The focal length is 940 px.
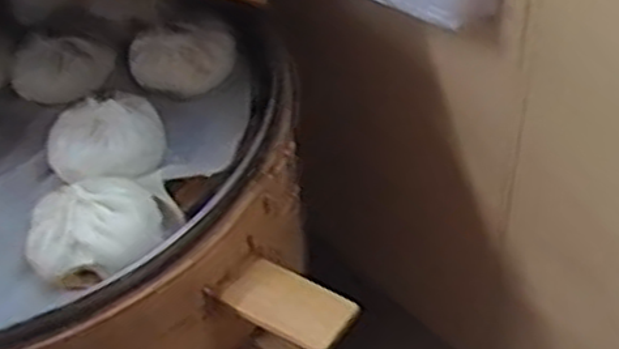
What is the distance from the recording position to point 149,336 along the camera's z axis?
602 millimetres

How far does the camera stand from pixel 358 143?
82.9cm

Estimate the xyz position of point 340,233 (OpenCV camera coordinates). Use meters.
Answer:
(0.029, 0.056, 0.890)

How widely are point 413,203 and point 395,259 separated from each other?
0.067 metres

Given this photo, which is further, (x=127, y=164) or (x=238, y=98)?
(x=238, y=98)

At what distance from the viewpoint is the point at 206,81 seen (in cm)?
77.1

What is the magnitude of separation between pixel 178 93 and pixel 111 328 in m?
0.261

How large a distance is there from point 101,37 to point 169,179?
183 millimetres

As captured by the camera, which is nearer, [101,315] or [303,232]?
[101,315]

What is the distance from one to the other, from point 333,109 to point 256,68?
81mm

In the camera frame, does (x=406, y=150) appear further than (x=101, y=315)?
Yes

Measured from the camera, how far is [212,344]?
0.653 meters

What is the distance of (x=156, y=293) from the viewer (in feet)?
1.919

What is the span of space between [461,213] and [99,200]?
341 millimetres

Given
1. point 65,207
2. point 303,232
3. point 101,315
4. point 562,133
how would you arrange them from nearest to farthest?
point 101,315 < point 65,207 < point 562,133 < point 303,232

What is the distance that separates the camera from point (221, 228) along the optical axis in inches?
24.01

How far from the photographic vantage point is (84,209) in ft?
2.070

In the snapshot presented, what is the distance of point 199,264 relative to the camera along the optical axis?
60.0cm

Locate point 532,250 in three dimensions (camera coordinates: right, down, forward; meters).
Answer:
(0.187, 0.064, 0.796)

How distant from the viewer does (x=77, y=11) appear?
793 millimetres

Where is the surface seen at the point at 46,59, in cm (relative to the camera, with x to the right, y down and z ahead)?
(-22.0, -9.6, 78.0)

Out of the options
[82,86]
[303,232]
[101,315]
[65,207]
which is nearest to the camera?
[101,315]

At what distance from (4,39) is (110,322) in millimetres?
333
